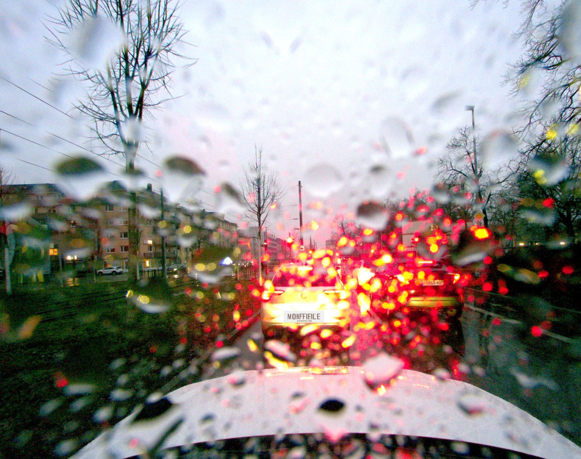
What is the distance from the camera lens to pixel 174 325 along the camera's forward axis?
6506 millimetres

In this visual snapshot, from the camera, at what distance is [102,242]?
6300 cm

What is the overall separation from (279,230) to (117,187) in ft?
87.7

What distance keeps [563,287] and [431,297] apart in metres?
5.41

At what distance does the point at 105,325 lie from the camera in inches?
283

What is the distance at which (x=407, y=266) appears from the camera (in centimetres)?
652

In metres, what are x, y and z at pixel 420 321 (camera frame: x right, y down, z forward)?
(2.96, 2.04, 6.13)

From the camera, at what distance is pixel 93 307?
10437mm

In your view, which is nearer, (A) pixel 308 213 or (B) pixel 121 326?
(B) pixel 121 326

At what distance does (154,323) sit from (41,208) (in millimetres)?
74719

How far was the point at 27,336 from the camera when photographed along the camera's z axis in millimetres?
6633

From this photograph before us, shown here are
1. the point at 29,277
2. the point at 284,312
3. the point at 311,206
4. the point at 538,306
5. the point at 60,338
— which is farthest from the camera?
the point at 29,277

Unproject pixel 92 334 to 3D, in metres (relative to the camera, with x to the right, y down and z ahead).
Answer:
(-4.10, 2.20, 6.43)

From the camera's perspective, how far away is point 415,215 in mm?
6539

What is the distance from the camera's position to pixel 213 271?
36.3m

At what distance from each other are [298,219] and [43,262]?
31.8 meters

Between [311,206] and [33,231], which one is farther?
[33,231]

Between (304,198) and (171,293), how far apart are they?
20426 millimetres

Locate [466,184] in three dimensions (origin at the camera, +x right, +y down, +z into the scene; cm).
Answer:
(858, -216, 1347)

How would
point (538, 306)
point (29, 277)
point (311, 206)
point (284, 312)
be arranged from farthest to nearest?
point (29, 277)
point (311, 206)
point (538, 306)
point (284, 312)

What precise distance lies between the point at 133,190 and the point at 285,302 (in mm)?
3210

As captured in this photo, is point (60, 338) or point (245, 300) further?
point (245, 300)

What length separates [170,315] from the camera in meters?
7.94
